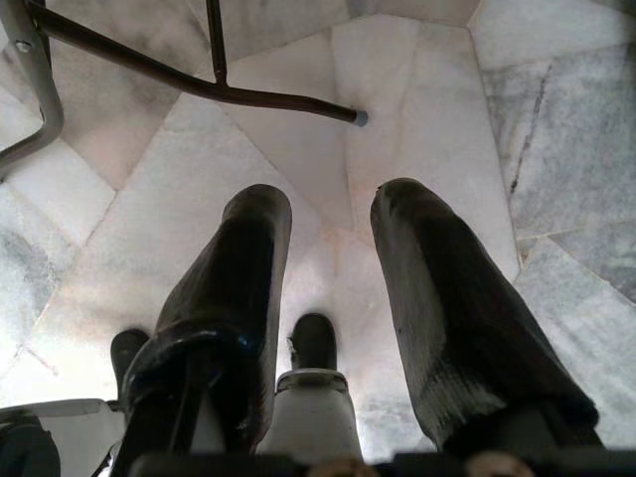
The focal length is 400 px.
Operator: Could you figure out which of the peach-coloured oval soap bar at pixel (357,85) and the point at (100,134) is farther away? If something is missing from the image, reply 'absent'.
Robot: absent
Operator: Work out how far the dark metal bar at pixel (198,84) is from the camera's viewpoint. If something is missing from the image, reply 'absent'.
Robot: 0.505 meters
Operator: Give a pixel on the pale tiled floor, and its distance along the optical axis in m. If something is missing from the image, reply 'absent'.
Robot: (556,150), 0.677 meters
